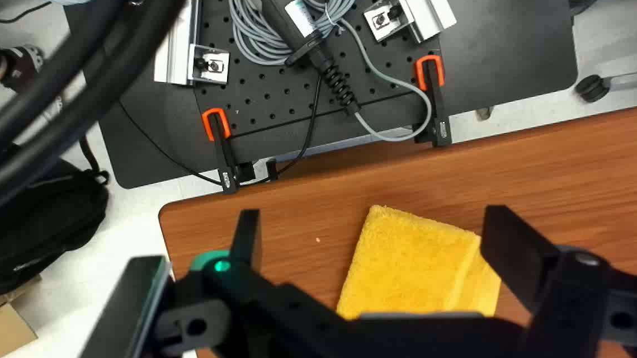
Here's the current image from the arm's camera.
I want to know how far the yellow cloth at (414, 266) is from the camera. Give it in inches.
Around 19.6in

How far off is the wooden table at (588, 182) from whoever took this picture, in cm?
Around 49.8cm

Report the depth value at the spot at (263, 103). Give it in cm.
Around 52.2cm

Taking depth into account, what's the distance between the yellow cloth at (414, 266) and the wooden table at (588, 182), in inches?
Around 9.0in

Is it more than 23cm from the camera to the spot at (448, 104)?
Yes

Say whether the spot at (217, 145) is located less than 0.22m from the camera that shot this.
No

